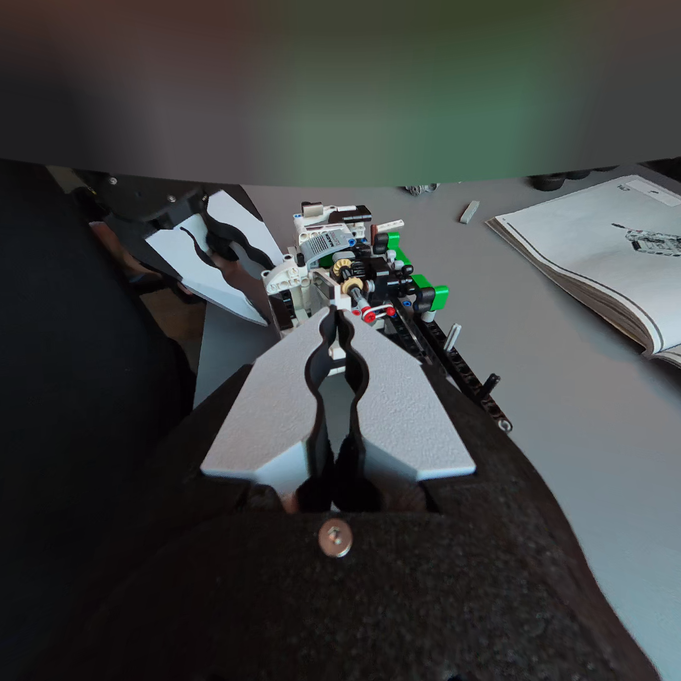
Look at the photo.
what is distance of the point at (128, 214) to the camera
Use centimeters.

19.9 centimeters, roughly.

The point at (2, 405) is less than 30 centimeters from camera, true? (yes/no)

yes

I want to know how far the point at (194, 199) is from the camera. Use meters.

The depth is 0.221 meters.

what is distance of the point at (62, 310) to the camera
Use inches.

I'd say 6.5 inches.

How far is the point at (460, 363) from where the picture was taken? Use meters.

0.160 meters.

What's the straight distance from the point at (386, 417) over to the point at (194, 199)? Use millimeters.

Looks like 231 millimeters.

